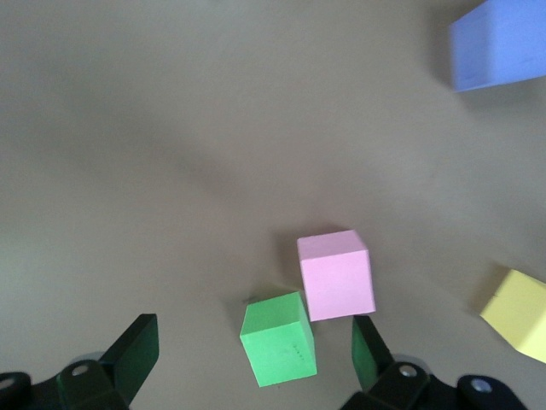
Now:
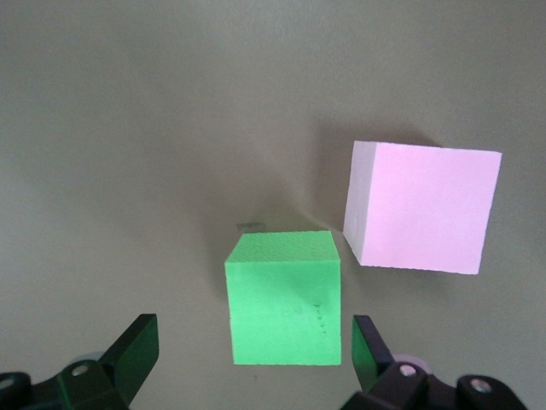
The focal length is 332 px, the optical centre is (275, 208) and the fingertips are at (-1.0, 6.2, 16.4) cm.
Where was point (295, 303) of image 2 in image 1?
[283, 348]
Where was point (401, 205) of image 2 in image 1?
[323, 287]
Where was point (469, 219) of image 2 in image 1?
[361, 285]
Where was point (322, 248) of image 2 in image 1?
[292, 312]
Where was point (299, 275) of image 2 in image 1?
[280, 333]
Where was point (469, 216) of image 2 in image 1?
[361, 284]
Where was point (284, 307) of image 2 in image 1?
[278, 351]
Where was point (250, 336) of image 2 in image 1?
[264, 371]
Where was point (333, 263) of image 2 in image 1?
[297, 323]
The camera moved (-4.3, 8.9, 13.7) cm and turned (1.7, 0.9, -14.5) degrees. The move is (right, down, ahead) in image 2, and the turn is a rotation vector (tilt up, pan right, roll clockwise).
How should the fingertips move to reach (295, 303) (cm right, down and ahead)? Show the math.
Match in image 1: (283, 348)
Lens distortion: small
With the camera's turn undone = (283, 348) rotated by (-1.7, -0.9, 14.5) degrees = (241, 357)
Shift in x = 241 - 295 = -54 px
Pixels from centre = 241 - 275 = -34 px
Depth = (focal length · move right - pixels from centre · move ahead) / shift = (332 · (-4.3) - (-34) · 13.7) / (-54) = (-1427.6 - (-465.8)) / (-54) = -961.8 / (-54) = 17.8 cm
Right of the camera = (x - centre x) · depth / focal length = (295 - 275) · 17.8 / 332 = 1.1 cm
Down from the camera = (y - centre y) · depth / focal length = (303 - 208) · 17.8 / 332 = 5.1 cm
Offset = (right, down, depth) - fingertips = (1.1, 5.1, 17.8) - (-1.0, 6.2, 16.4) = (2.1, -1.1, 1.4) cm
Between the fingers? no
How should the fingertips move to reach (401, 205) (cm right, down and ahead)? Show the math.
Match in image 1: (323, 287)
Lens distortion: small
With the camera's turn undone = (323, 287) rotated by (-1.7, -0.9, 14.5) degrees = (295, 306)
Shift in x = 295 - 401 = -106 px
Pixels from centre = 295 - 275 = 20 px
Depth = (focal length · move right - pixels from centre · move ahead) / shift = (332 · (-4.3) - 20 · 13.7) / (-106) = (-1427.6 - 274) / (-106) = -1701.6 / (-106) = 16.1 cm
Right of the camera = (x - centre x) · depth / focal length = (401 - 275) · 16.1 / 332 = 6.1 cm
Down from the camera = (y - centre y) · depth / focal length = (205 - 208) · 16.1 / 332 = -0.1 cm
Offset = (right, down, depth) - fingertips = (6.1, -0.1, 16.1) - (-1.0, 6.2, 16.4) = (7.1, -6.3, -0.3) cm
Between the fingers? no
